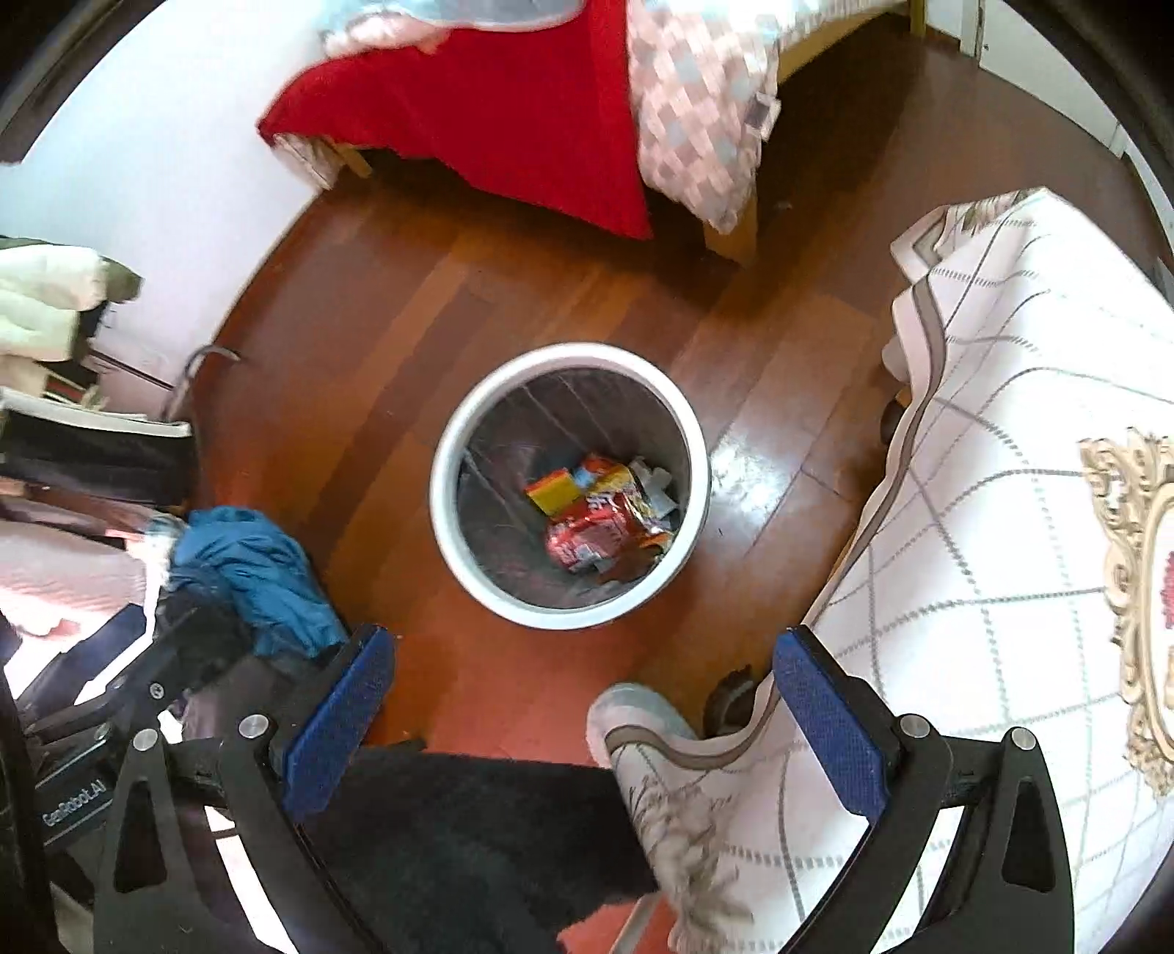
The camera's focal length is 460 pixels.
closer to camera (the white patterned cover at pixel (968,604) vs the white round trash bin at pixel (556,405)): The white patterned cover.
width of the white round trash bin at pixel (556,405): 9.8 in.
